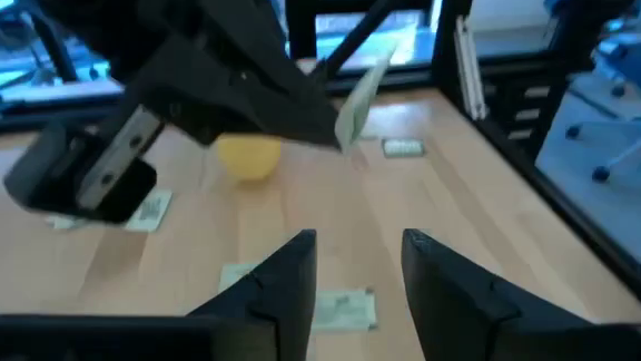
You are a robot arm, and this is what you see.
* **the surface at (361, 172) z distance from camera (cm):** 44.4
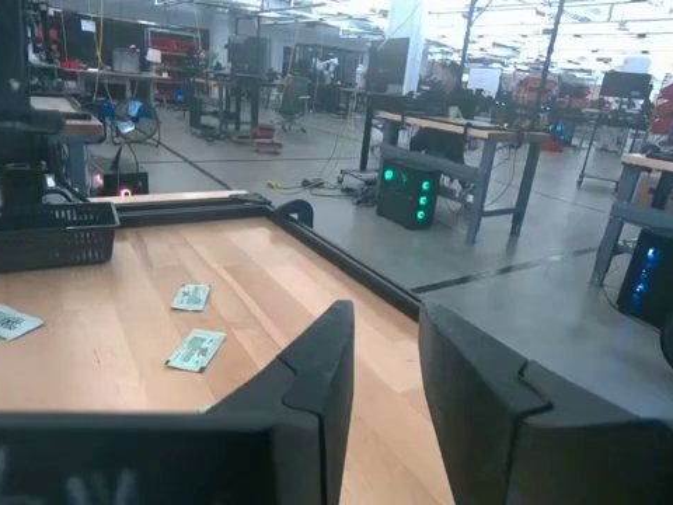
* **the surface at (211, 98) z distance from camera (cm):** 461.5
